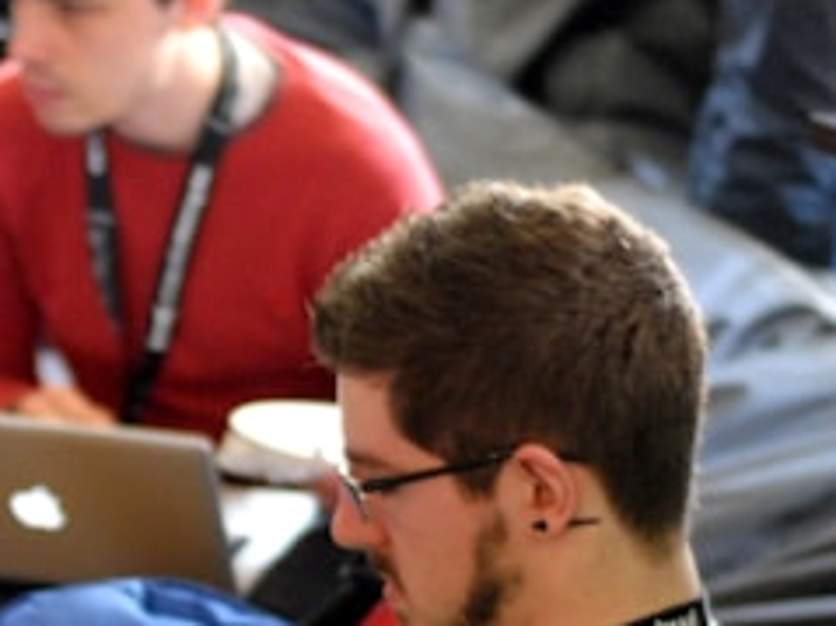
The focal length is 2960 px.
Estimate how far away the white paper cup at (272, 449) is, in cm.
279.9
